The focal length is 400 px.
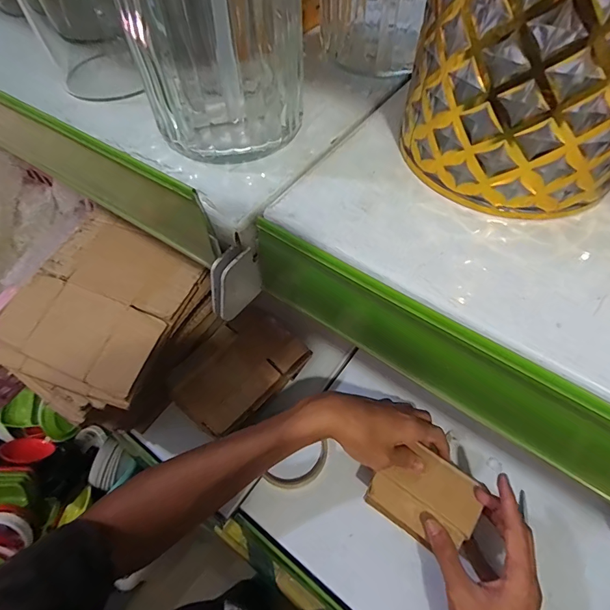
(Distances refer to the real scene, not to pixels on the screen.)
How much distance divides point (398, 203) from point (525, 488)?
41.1cm

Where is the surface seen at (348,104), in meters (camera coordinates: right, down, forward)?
(0.024, -0.112, 0.222)

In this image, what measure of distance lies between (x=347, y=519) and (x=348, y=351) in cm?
19.8

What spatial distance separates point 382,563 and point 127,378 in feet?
1.025

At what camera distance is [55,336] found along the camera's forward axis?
371mm

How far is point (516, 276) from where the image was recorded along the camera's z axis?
151mm

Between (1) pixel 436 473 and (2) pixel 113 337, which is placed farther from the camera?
(1) pixel 436 473

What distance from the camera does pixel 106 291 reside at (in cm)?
38.8

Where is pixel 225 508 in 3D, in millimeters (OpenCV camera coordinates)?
(-87, 221, 433)

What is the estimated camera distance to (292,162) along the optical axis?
193mm

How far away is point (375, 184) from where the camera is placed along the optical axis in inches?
7.09

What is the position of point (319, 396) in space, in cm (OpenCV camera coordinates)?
(1.4, 8.8, 38.3)

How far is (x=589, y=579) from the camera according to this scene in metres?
0.387

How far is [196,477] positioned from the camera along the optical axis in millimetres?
358

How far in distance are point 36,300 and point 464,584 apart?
46.3cm

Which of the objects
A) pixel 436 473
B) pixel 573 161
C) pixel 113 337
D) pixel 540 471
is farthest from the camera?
pixel 540 471

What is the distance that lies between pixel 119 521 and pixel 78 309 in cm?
19.4

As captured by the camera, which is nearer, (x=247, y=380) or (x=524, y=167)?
(x=524, y=167)

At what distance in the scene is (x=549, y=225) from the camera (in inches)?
6.49

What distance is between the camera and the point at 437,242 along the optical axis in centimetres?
16.1

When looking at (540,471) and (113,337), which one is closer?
(113,337)

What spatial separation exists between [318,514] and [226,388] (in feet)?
0.551

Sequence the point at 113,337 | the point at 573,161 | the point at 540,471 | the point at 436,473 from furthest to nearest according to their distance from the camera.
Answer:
the point at 540,471
the point at 436,473
the point at 113,337
the point at 573,161
